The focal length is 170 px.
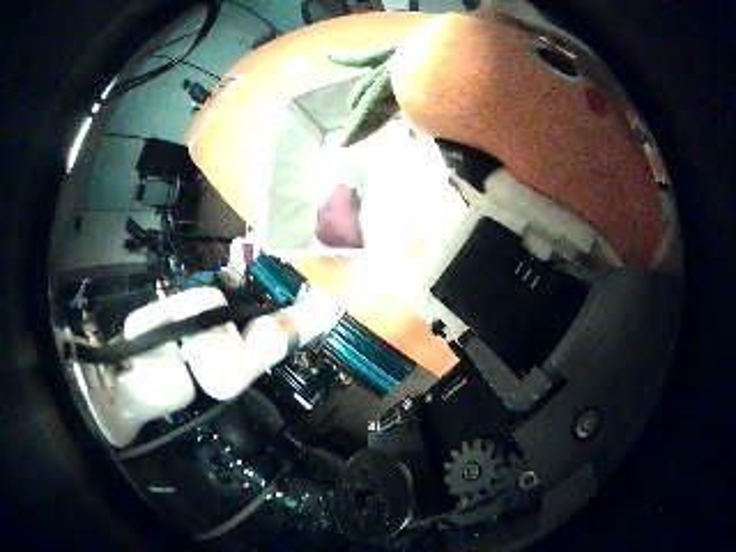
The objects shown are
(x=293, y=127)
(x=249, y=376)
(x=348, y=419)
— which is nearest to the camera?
(x=249, y=376)

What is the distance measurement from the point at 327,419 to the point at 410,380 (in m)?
1.107

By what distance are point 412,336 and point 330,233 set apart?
281mm

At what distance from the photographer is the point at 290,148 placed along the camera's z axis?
0.951 ft

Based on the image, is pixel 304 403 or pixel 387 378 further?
pixel 304 403

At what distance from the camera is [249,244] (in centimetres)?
116.2

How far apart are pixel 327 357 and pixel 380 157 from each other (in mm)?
563

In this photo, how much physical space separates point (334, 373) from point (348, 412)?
1329 millimetres

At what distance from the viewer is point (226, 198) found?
21.98 inches

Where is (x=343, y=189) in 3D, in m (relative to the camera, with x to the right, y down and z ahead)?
(-0.044, -0.158, 0.315)

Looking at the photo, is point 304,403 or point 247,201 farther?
point 304,403

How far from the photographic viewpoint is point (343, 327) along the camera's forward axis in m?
0.469

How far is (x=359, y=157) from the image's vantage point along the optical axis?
364 mm

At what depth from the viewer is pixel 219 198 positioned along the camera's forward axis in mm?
2124

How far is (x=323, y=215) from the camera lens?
31.1 cm

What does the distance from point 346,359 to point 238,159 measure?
88.7 cm

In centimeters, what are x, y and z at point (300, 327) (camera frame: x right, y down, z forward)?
(-14.5, 12.5, 35.0)

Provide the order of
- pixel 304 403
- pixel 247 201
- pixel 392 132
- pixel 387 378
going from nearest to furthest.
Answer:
pixel 392 132 → pixel 387 378 → pixel 247 201 → pixel 304 403

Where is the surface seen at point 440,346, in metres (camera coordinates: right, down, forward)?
(0.163, 0.167, 0.342)

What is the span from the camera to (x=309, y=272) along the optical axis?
43.8 centimetres

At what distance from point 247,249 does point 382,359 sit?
1.260 metres

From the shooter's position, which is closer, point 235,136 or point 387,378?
point 387,378

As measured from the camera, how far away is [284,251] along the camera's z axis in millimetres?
258
